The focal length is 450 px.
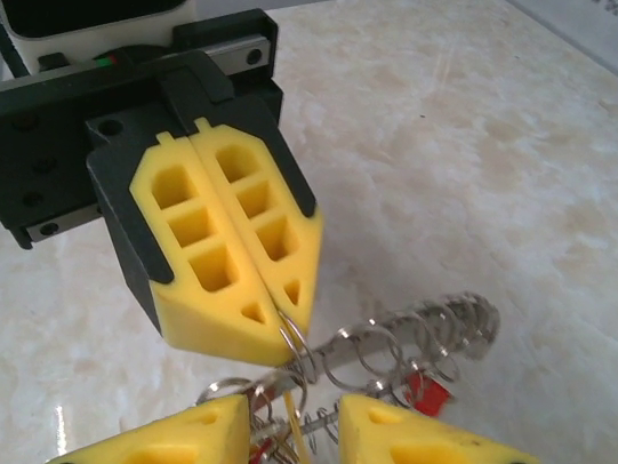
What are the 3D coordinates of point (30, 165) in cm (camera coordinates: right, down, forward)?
(-7.7, -1.8, 12.0)

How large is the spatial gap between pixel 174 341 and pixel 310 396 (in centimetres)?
19.4

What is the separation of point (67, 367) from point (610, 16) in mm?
728

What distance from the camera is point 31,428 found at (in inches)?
10.76

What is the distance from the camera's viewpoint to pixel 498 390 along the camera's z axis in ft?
0.994

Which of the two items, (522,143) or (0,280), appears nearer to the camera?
(0,280)

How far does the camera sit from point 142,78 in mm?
122

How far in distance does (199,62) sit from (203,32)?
0.68 inches

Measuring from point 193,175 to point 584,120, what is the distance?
1.708ft

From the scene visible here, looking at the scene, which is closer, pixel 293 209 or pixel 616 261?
pixel 293 209

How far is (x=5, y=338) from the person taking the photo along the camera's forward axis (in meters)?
0.311

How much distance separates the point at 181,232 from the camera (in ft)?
0.373

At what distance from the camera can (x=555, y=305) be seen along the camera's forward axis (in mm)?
348

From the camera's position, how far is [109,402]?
11.27 inches

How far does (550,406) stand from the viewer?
0.298m

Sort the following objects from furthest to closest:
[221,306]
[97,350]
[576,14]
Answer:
[576,14] → [97,350] → [221,306]

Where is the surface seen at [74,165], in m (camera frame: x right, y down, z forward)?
(-0.069, -0.020, 0.130)

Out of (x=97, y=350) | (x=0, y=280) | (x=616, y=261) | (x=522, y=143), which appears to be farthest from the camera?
(x=522, y=143)

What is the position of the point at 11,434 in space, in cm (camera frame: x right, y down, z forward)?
(-18.8, 12.8, 27.0)

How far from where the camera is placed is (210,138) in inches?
4.75

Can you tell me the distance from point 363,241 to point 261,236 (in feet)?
0.884

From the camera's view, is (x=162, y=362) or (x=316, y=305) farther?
(x=316, y=305)

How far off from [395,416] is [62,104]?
0.352 feet
